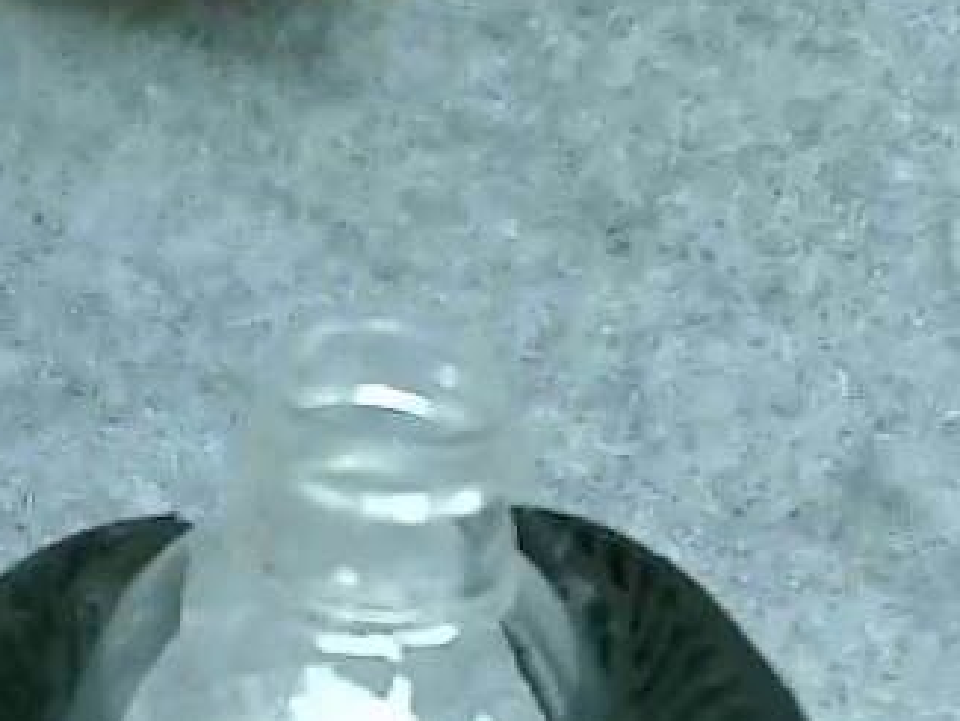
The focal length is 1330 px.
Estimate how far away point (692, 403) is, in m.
0.24
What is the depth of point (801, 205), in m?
0.23
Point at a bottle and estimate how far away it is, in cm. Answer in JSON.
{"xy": [379, 636], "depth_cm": 11.0}
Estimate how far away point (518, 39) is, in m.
0.22
